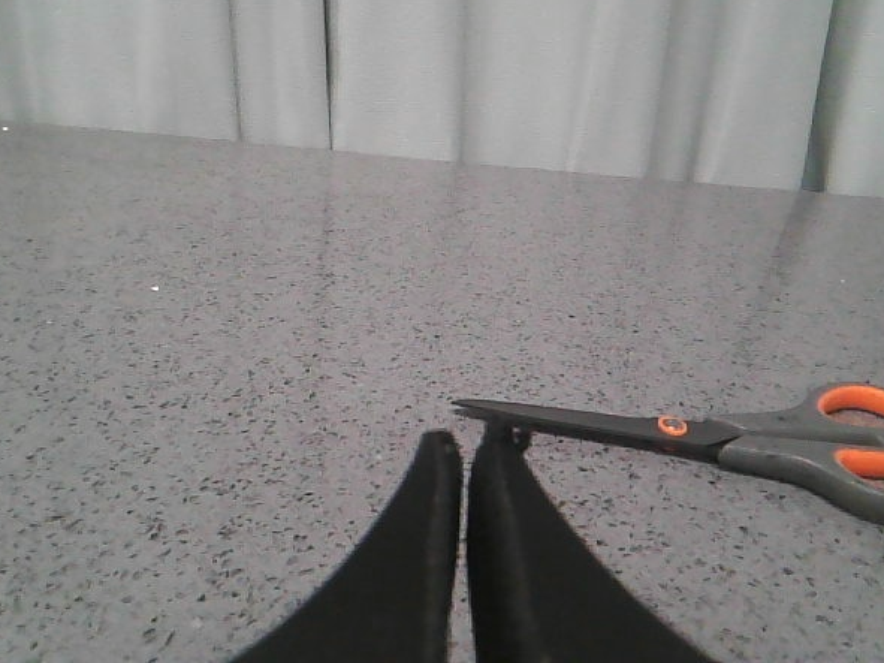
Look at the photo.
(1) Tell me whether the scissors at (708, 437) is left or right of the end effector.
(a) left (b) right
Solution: b
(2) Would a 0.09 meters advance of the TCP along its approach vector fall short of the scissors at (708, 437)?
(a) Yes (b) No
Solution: a
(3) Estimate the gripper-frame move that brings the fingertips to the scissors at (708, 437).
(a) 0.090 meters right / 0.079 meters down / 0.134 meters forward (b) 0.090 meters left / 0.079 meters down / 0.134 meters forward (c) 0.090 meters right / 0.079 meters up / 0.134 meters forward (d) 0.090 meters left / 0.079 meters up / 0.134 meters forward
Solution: a
